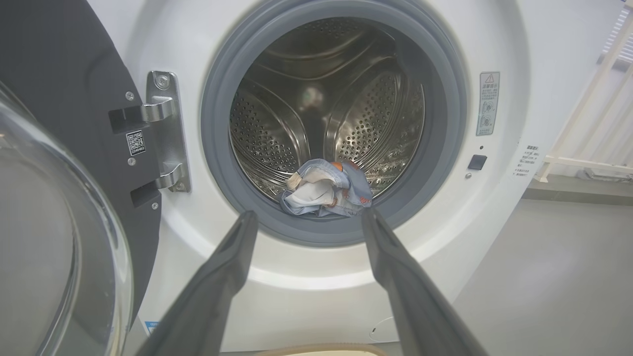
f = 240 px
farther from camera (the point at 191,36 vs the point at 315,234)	the point at 315,234
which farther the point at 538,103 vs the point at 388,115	the point at 388,115
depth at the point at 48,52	5 inches
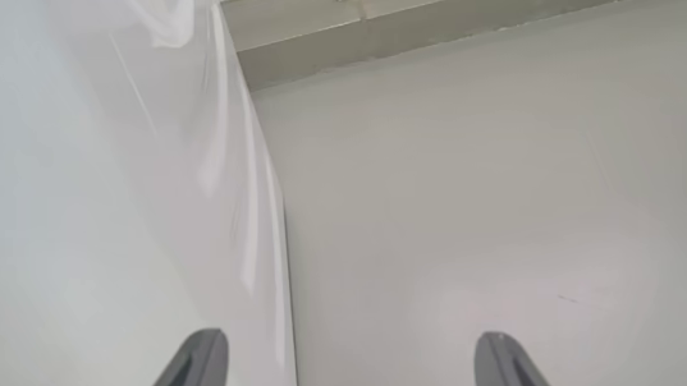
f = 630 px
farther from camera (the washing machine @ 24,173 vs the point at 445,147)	the point at 445,147
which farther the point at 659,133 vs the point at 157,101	the point at 659,133
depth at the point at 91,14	10 inches
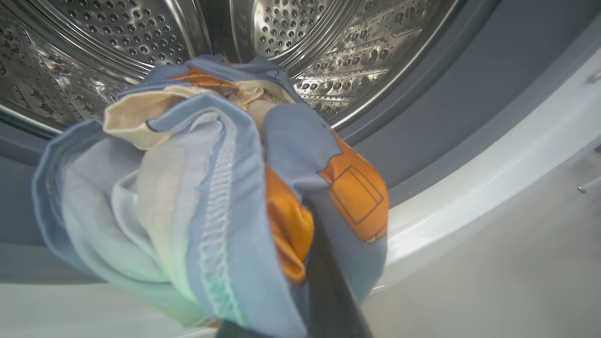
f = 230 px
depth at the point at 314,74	14 inches
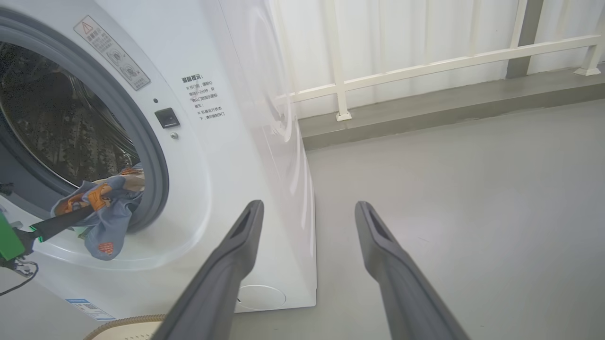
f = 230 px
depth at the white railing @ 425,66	32 inches
